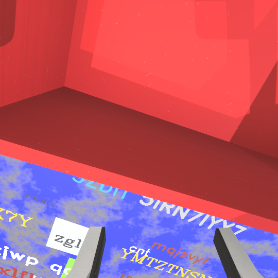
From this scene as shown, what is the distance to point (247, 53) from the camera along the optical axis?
118 mm

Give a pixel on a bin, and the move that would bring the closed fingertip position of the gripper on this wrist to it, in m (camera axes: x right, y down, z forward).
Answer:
[159, 100], offset (0.004, -0.082, 0.032)

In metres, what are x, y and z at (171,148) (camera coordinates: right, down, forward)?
(0.017, 0.005, 0.096)

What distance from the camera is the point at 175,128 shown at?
130 millimetres

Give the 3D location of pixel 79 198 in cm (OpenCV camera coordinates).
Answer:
(-5.9, 5.9, 18.1)

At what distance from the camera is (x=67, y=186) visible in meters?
0.175

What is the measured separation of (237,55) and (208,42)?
0.022 m

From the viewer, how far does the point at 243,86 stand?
12.7 cm

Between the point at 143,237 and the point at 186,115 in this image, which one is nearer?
the point at 186,115

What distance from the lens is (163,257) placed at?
0.690 feet

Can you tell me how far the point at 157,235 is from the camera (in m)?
0.196

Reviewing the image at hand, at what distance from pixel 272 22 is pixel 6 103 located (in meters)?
0.154

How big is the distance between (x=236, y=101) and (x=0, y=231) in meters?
0.271

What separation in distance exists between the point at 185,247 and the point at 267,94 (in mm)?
175

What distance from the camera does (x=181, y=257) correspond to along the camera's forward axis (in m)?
0.209

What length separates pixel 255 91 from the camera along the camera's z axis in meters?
0.128

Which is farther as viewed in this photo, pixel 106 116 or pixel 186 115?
pixel 186 115
